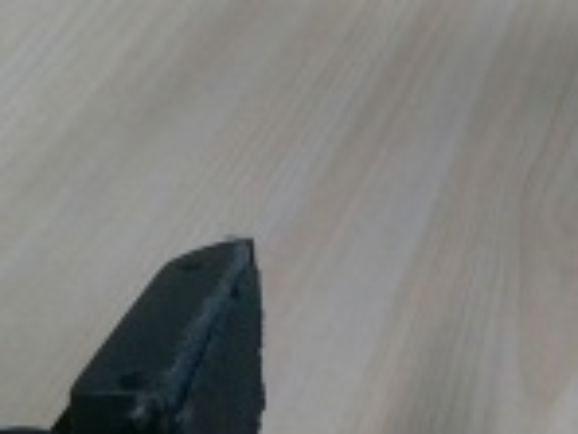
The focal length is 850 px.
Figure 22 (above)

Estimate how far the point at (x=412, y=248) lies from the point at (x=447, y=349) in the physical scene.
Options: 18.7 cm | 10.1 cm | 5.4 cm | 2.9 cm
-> 2.9 cm
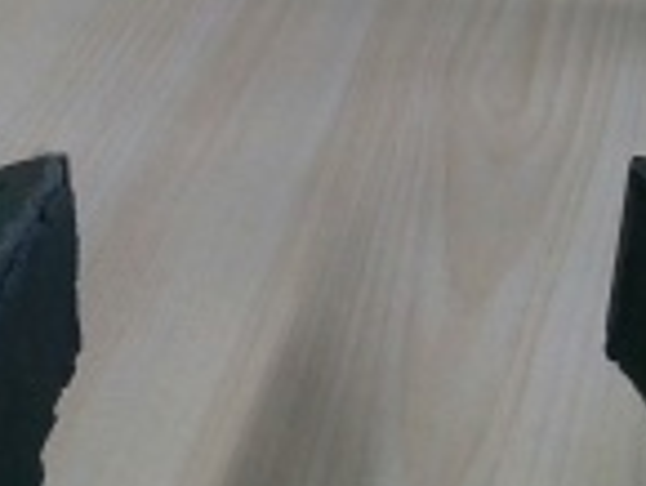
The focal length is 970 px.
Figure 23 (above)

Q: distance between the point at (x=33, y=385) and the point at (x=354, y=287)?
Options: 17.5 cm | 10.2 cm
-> 10.2 cm
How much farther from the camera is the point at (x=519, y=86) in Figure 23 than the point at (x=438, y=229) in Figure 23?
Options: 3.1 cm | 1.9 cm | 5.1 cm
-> 3.1 cm
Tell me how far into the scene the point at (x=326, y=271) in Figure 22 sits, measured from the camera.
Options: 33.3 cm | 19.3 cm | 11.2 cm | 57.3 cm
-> 19.3 cm
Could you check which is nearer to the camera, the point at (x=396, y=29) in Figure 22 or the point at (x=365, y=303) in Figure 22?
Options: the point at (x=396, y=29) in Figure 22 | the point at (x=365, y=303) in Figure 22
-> the point at (x=365, y=303) in Figure 22
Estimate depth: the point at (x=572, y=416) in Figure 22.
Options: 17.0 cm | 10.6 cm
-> 17.0 cm
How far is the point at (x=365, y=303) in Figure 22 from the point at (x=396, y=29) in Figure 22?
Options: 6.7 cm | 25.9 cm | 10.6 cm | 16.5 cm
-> 10.6 cm
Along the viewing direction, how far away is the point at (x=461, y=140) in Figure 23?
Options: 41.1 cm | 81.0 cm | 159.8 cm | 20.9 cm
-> 20.9 cm
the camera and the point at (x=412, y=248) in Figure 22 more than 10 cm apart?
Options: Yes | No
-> Yes
